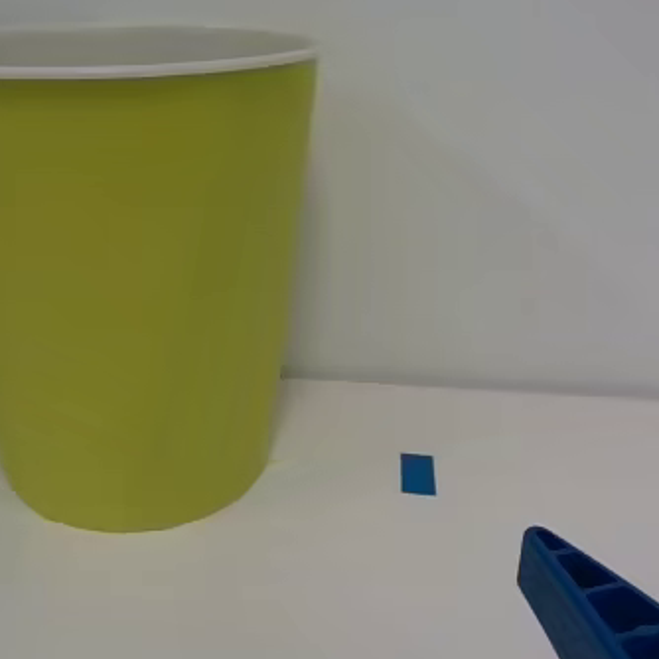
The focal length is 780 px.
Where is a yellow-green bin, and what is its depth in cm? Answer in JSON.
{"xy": [119, 257], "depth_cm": 31.6}
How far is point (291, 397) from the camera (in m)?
0.519
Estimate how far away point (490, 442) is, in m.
0.472
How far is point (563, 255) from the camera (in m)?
0.487
